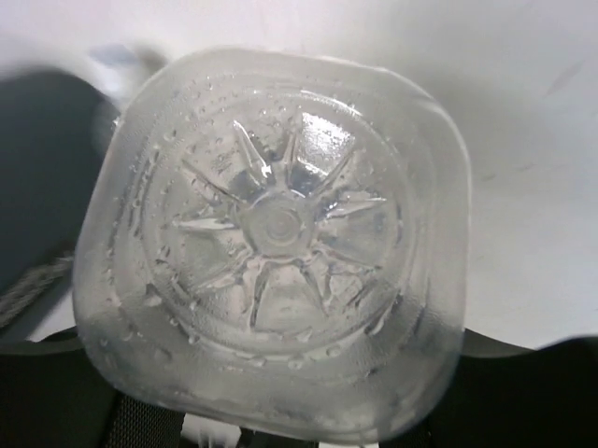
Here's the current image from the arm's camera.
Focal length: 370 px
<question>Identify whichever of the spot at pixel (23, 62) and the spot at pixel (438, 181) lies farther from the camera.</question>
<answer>the spot at pixel (23, 62)</answer>
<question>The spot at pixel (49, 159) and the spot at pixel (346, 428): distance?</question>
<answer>about 273 millimeters</answer>
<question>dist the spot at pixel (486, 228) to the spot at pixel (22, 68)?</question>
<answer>about 409 millimeters</answer>
